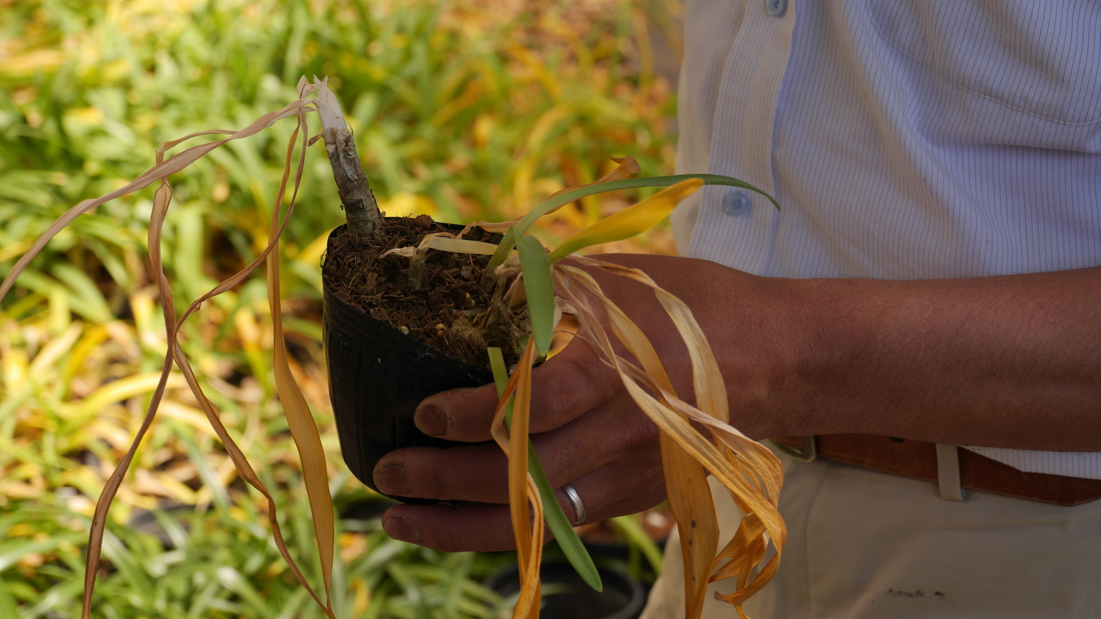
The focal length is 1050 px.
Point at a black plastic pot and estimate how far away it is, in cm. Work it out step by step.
Location: (382, 385)
Edge pixels: (336, 229), (418, 501)
Size in pixels = √((418 - 336)² + (501 - 229)²) = 284 px
Actual size ≈ 10.7 cm
Depth = focal length × actual size / size in pixels = 1050 × 10.7 / 284 = 39.6 cm
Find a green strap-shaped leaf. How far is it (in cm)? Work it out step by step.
Location: (600, 189)
Edge pixels: (496, 246), (763, 191)
Size in pixels = √((763 - 496)² + (246 - 191)²) = 273 px
Actual size ≈ 9.5 cm
Depth = focal length × actual size / size in pixels = 1050 × 9.5 / 273 = 36.5 cm
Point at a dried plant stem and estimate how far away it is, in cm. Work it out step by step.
Location: (346, 164)
Edge pixels: (316, 76), (369, 235)
Size in pixels = √((369 - 316)² + (235 - 76)²) = 168 px
Actual size ≈ 6.3 cm
Depth = focal length × actual size / size in pixels = 1050 × 6.3 / 168 = 39.4 cm
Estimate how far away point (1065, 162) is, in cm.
43.5
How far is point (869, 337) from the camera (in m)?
0.42
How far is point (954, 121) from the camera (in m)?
0.45
